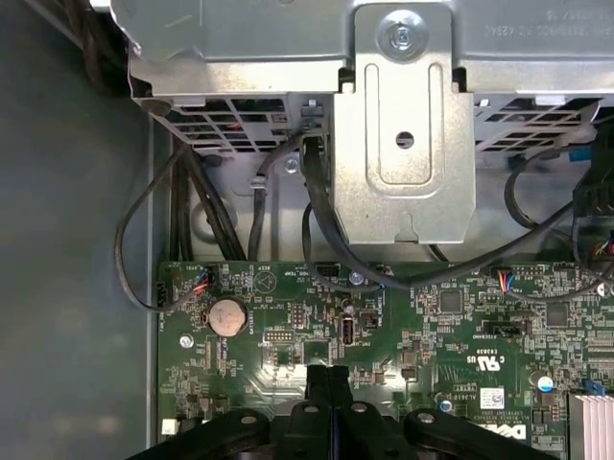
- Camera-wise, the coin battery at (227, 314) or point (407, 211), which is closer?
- point (407, 211)
